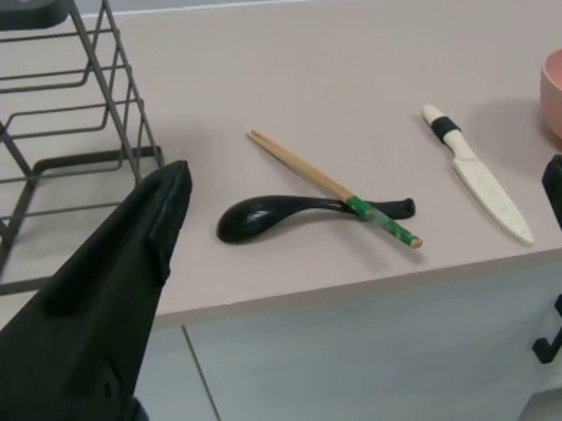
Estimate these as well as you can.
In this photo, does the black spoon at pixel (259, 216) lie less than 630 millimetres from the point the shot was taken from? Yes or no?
yes
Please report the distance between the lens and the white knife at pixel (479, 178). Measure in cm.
40.2 centimetres
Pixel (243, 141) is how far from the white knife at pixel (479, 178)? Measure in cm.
23.5 centimetres
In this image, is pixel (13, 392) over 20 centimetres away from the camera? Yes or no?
no
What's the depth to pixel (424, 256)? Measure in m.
0.353 metres
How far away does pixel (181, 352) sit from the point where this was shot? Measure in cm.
39.4 centimetres
